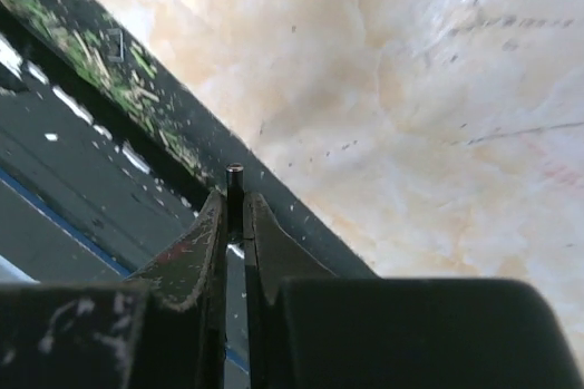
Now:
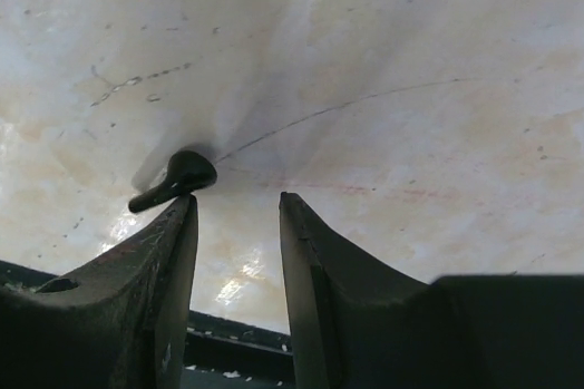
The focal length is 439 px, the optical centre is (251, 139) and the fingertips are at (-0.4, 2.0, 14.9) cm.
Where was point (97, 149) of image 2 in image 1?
[422, 77]
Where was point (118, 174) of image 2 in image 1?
[422, 109]
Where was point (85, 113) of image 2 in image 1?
[437, 37]
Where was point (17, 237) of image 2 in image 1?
[285, 138]
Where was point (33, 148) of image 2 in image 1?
[366, 55]
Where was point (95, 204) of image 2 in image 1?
[378, 132]
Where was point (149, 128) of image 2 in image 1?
[485, 75]
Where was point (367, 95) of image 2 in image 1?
out of view
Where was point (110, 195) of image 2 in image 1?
[398, 128]
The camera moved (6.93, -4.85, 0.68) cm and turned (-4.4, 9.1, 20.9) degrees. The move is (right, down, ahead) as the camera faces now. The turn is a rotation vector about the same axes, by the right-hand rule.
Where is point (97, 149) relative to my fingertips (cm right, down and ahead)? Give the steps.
Match in image 1: (422, 77)
Lens distortion: small
With the camera's turn undone = (422, 77) rotated by (4.4, -9.1, -20.9) degrees = (312, 3)
Disparity in x = 312 - 97 = 215 px
Pixels from centre = 312 - 251 = 61 px
Depth = (focal length · move right - pixels from centre · move ahead) / disparity = (439 · 6.93 - 61 · 0.68) / 215 = (3042.27 - 41.48) / 215 = 3000.79 / 215 = 14.0 cm
Right of the camera = (x - centre x) · depth / focal length = (97 - 251) · 14.0 / 439 = -4.9 cm
Down from the camera = (y - centre y) · depth / focal length = (149 - 139) · 14.0 / 439 = 0.3 cm
From the fingertips = (right, down, depth) - fingertips = (-4.9, 0.3, 14.0) - (-0.4, 2.0, 14.9) = (-4.5, -1.7, -0.9) cm
Is that point where the fingertips would close? maybe
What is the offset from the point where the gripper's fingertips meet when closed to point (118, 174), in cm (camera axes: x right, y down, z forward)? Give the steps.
Match in image 1: (422, 109)
Lens distortion: small
With the camera's turn undone = (422, 109) rotated by (4.4, -9.1, -20.9) degrees = (322, 33)
Disparity in x = 322 - 118 = 204 px
Pixels from centre = 322 - 251 = 71 px
Depth = (focal length · move right - pixels from centre · move ahead) / disparity = (439 · 6.93 - 71 · 0.68) / 204 = (3042.27 - 48.28) / 204 = 2993.99 / 204 = 14.7 cm
Right of the camera = (x - centre x) · depth / focal length = (118 - 251) · 14.7 / 439 = -4.5 cm
Down from the camera = (y - centre y) · depth / focal length = (174 - 139) · 14.7 / 439 = 1.2 cm
From the fingertips = (right, down, depth) - fingertips = (-4.5, 1.2, 14.7) - (-0.4, 2.0, 14.9) = (-4.1, -0.8, -0.2) cm
Is that point where the fingertips would close? maybe
